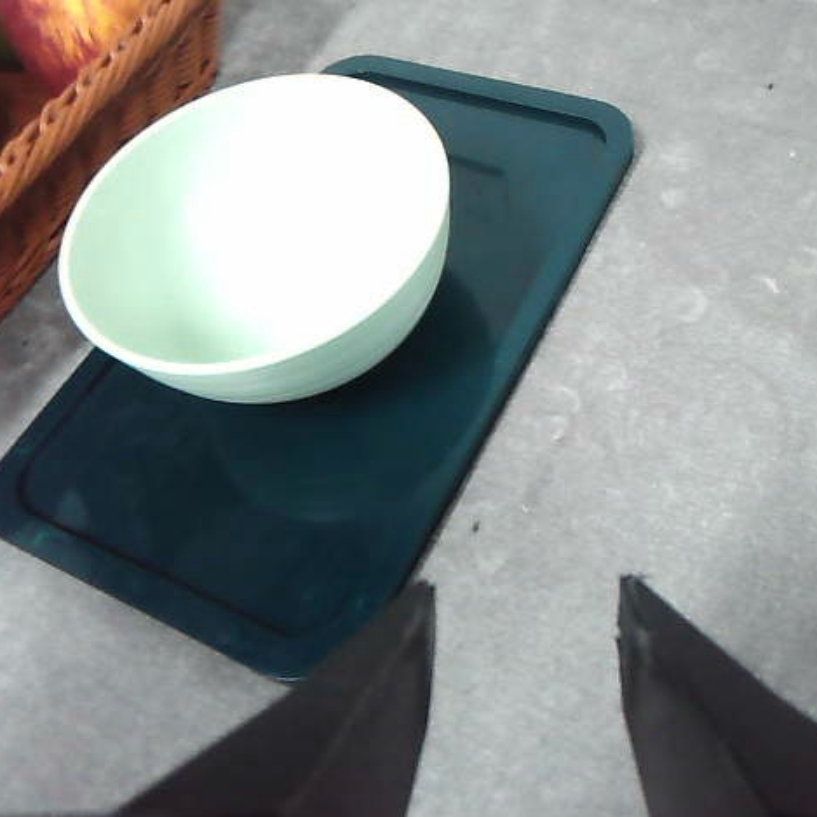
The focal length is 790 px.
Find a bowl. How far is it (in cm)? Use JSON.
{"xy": [255, 251], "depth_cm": 31.5}
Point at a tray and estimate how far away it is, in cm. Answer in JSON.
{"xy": [258, 526], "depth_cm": 27.3}
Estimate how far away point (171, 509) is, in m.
0.281
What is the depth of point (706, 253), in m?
0.312
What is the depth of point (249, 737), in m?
0.079
